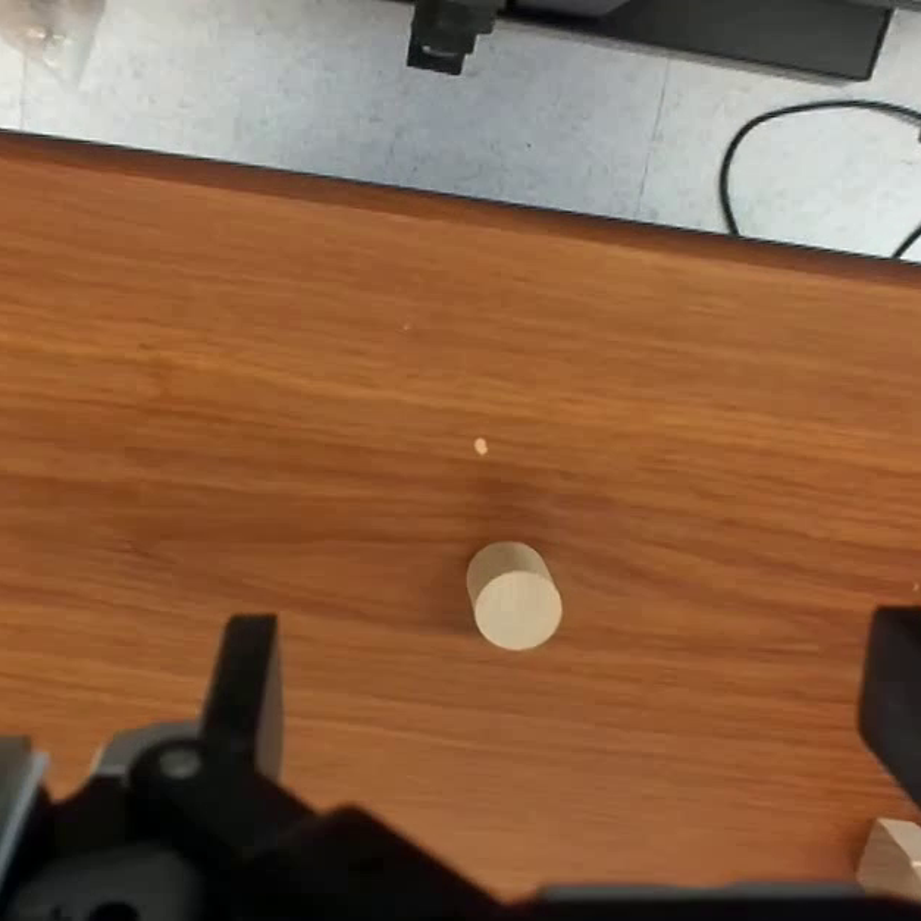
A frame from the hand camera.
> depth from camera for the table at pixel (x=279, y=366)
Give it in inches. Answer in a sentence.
From where the picture was taken, the table at pixel (x=279, y=366) is about 14.7 in away.
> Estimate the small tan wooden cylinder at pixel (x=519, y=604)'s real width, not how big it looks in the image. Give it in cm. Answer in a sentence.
Width-wise, the small tan wooden cylinder at pixel (x=519, y=604) comes in at 2.9 cm.
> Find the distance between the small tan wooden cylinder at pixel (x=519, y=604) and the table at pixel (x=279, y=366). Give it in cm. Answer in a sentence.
A string stretched from the small tan wooden cylinder at pixel (x=519, y=604) to the table at pixel (x=279, y=366) would measure 11.6 cm.
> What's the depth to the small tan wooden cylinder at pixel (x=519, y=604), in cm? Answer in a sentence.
Measured from the camera, the small tan wooden cylinder at pixel (x=519, y=604) is 35.9 cm away.
